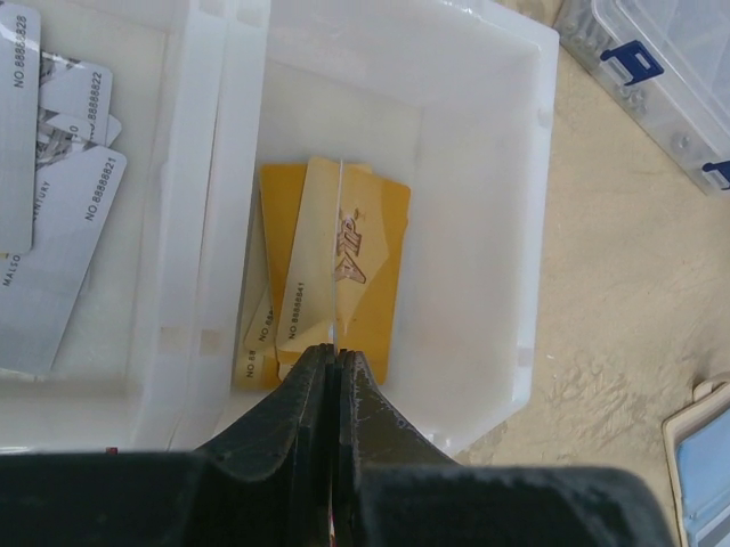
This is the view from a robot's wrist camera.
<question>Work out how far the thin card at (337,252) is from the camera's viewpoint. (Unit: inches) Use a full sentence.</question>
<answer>Along the camera's viewing axis, the thin card at (337,252) is 8.7 in out.</answer>
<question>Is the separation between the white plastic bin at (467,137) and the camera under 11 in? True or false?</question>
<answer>true</answer>
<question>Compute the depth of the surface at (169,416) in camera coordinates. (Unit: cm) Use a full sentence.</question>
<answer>In this image, the depth of the surface at (169,416) is roughly 12.8 cm.</answer>
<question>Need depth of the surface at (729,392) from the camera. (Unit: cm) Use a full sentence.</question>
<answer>The surface at (729,392) has a depth from the camera of 37.5 cm.</answer>
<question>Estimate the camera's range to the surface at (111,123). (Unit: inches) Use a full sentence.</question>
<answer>The camera is separated from the surface at (111,123) by 7.2 in.</answer>
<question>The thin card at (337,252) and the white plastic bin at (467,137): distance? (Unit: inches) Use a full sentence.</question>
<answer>Between the thin card at (337,252) and the white plastic bin at (467,137), the distance is 2.9 in.</answer>
